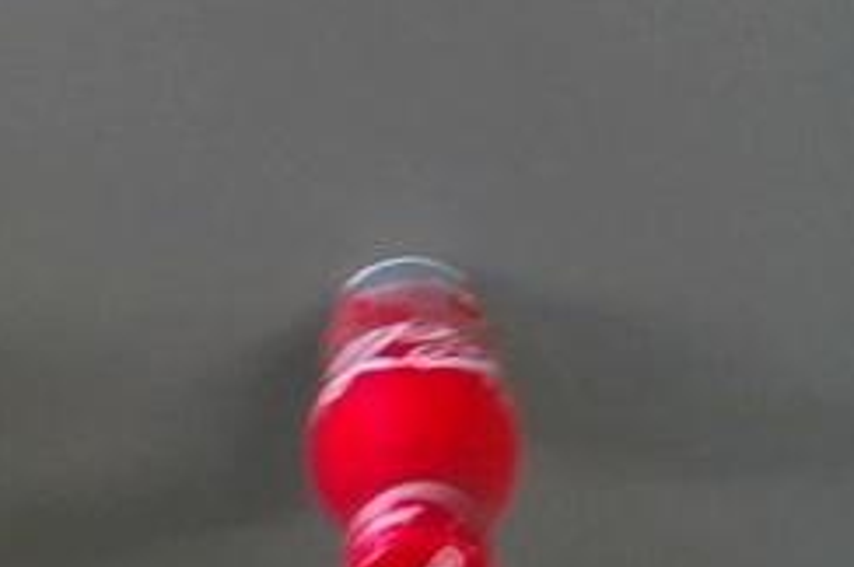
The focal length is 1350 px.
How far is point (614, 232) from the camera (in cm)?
42.7
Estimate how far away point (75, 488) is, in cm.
44.2
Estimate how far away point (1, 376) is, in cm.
43.6
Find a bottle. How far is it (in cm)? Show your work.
Pixel: (414, 435)
Edge pixels: (309, 458), (516, 458)
Size in pixels = 516 - 309 = 207 px
Real size: about 4.7 cm
Distance = focal length * real size / size in pixels = 1350 * 4.7 / 207 = 30.7 cm
